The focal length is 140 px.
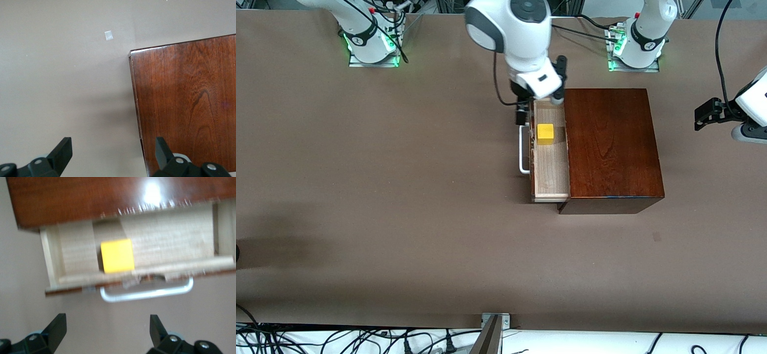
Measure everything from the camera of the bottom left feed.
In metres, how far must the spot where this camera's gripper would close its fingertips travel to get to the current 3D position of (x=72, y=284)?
0.088

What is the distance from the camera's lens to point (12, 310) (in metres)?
0.408

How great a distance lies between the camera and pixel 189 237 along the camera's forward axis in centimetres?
27.2

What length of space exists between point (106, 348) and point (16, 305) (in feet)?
0.950

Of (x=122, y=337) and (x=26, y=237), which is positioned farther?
(x=122, y=337)

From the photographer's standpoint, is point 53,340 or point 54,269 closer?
point 53,340

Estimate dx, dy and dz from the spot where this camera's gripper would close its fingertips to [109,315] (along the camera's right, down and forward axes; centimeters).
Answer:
(-1.8, 8.4, 25.2)

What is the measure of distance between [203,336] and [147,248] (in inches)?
13.79

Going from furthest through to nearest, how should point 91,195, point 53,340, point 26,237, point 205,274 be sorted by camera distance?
point 26,237 > point 205,274 > point 91,195 > point 53,340

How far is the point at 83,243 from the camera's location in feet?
0.893

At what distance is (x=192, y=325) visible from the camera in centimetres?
42.3

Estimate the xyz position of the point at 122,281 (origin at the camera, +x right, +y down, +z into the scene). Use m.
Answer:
(0.006, 0.023, 0.217)

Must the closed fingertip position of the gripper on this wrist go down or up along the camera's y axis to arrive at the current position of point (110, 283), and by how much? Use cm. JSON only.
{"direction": "up", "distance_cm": 3.4}

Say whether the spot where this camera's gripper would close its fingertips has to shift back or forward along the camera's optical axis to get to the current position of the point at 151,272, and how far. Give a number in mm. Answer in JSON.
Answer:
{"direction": "forward", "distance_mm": 68}

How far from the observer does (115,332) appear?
0.421 meters

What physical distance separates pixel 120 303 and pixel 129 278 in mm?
213

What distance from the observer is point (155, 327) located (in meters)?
0.123

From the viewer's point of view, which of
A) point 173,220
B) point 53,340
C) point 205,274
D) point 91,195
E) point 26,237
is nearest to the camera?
point 53,340

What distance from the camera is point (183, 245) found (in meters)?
0.274

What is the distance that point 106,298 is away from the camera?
254mm

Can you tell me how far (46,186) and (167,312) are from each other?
0.412m

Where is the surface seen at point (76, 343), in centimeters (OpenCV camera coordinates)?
(-12.8, 23.2, 42.2)

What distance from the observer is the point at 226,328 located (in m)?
0.425

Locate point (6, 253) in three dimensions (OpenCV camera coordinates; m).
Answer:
(-0.310, -0.036, 0.390)

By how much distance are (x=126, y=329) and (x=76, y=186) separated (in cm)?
38.3

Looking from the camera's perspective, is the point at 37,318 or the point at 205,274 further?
the point at 37,318

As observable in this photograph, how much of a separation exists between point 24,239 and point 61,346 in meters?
0.325
